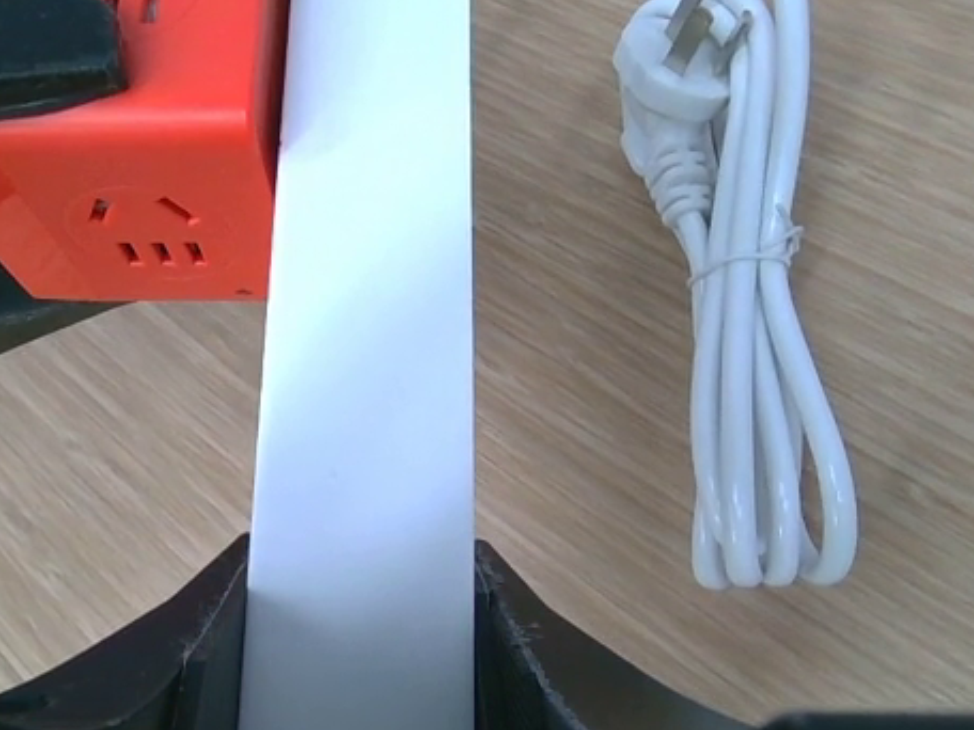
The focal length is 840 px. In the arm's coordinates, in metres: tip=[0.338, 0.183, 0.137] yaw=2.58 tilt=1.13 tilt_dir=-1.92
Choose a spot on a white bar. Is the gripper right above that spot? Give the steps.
White bar: at (357, 684)
Going straight down, the gripper lands at: (361, 565)
Offset right in the picture ≈ 0.015 m
Offset up in the picture ≈ -0.019 m
Picture right, in the arm's axes = (cos(yaw), sin(yaw)) = (cos(2.58), sin(2.58)) = (-0.846, 0.533)
Picture up, in the arm's axes = (-sin(yaw), cos(yaw)) = (-0.533, -0.846)
Move = offset right × picture right + offset up × picture up = 0.015 × (-0.846, 0.533) + (-0.019) × (-0.533, -0.846) = (-0.003, 0.024) m
New position = tip + move = (0.338, 0.183) + (-0.003, 0.024) = (0.335, 0.207) m
Length of the move = √((-0.003)² + 0.024²) = 0.024 m
Lined up (within 0.02 m)? 0.024 ≥ 0.02, so no
